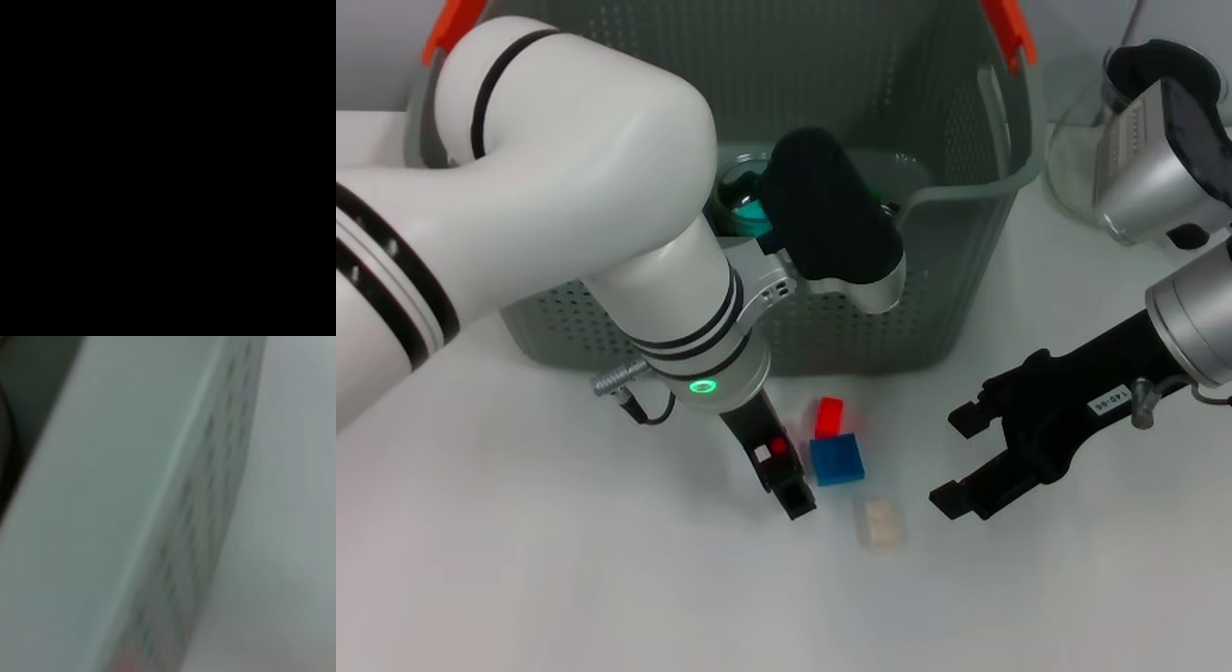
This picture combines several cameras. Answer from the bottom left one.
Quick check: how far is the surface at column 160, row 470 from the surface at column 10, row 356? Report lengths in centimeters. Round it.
Approx. 19 cm
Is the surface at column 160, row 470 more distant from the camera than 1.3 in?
Yes
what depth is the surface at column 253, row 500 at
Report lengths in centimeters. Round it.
Approx. 23 cm
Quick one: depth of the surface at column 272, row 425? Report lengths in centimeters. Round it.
Approx. 23 cm
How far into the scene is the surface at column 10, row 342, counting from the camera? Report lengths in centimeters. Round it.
Approx. 24 cm
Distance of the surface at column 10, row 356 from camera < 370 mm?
Yes
